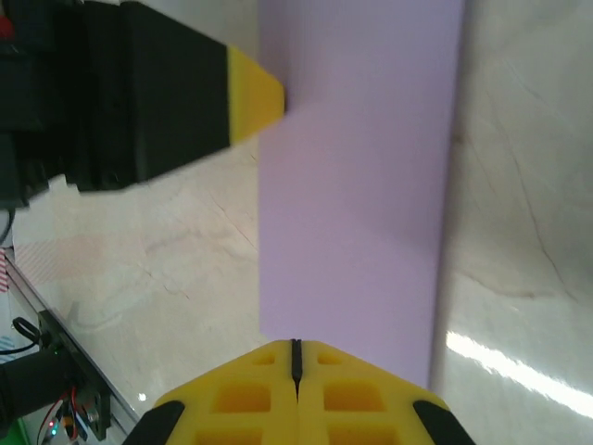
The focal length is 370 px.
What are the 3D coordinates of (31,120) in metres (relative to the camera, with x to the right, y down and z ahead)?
(-0.069, -0.027, 0.095)

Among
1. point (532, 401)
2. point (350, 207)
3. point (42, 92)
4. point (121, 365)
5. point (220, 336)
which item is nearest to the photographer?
point (42, 92)

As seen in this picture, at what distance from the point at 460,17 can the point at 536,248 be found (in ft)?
0.250

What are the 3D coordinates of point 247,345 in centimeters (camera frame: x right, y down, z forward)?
(-2.6, 7.0, 21.0)

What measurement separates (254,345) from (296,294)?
0.050 m

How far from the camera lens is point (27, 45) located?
0.311 feet

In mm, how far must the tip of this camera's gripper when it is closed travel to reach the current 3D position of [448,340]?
69

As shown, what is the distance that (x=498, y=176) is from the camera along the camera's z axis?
0.114m

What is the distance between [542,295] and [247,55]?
159 mm

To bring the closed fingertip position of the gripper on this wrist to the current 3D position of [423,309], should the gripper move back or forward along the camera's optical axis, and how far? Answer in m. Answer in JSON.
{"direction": "forward", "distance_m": 0.044}

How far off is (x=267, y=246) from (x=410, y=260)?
3.02 inches

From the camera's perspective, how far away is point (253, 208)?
19.1 cm

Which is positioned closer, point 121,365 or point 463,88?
point 463,88

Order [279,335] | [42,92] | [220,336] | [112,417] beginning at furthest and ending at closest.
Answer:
[112,417] > [220,336] > [279,335] > [42,92]

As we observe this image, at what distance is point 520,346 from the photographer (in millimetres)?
117

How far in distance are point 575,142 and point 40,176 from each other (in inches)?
6.09

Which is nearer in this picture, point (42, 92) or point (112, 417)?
point (42, 92)

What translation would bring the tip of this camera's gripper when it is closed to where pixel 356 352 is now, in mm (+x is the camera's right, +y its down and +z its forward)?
(27, 22, 68)

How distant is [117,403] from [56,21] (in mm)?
375

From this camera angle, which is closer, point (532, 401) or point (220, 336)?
point (532, 401)

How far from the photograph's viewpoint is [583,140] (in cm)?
9.9

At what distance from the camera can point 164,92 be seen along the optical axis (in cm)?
12.3

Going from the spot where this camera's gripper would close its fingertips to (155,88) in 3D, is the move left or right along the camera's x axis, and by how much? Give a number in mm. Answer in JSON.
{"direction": "left", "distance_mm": 47}

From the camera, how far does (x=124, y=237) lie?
29.9 cm

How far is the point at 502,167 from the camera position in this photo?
0.113 meters

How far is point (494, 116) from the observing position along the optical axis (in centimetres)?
11.2

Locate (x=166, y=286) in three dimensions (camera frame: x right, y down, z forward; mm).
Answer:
(-92, 46, 264)
